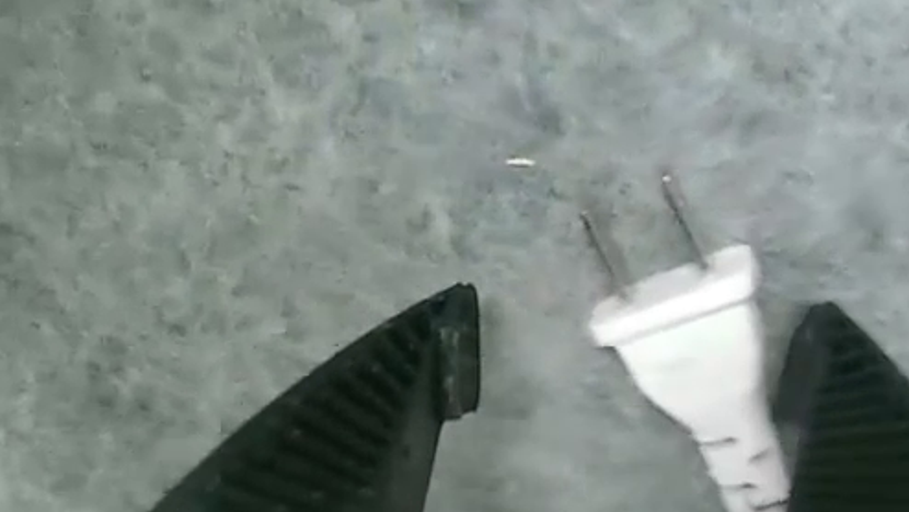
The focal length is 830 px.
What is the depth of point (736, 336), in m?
0.13
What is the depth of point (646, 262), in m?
0.13
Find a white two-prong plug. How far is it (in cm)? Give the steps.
Location: (685, 328)
Edges: (626, 367), (762, 347)
Apparent size = √((762 − 626)² + (367 − 347)²) = 137 px
Real size ≈ 2.1 cm
Distance from the camera = focal length × real size ÷ apparent size = 830 × 2.1 ÷ 137 = 12.7 cm
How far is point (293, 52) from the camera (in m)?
0.14
